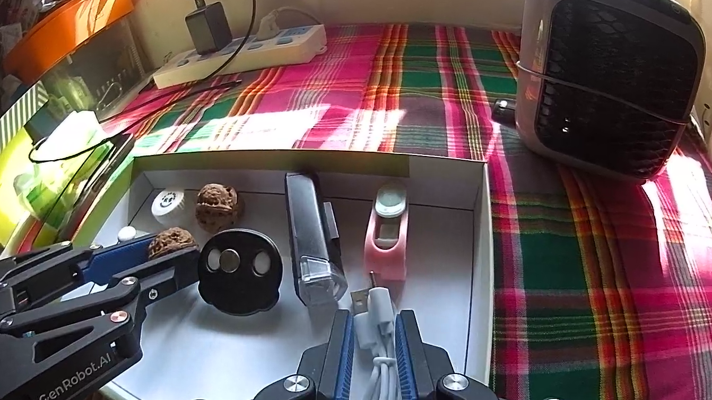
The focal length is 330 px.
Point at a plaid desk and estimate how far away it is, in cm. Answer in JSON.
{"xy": [612, 280], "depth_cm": 14.0}
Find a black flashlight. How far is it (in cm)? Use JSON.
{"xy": [315, 238], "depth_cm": 14.0}
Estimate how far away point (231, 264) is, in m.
0.14
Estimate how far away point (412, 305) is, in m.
0.14
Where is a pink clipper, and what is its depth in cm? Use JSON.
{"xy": [387, 233], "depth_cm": 14.8}
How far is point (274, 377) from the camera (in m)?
0.13
